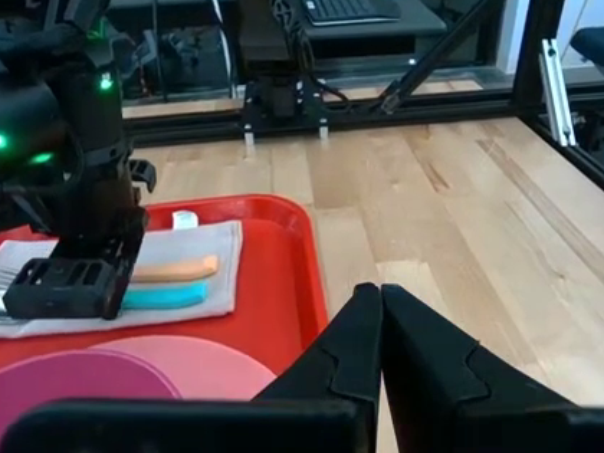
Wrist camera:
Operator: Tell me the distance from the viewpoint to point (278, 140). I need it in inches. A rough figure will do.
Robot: 26 in
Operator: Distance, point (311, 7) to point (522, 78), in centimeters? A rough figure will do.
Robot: 54 cm
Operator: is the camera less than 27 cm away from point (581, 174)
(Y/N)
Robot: N
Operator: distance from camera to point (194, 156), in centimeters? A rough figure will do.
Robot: 64 cm
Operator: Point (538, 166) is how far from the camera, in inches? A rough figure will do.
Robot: 22 in
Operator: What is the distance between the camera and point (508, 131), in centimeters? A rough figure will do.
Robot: 65 cm
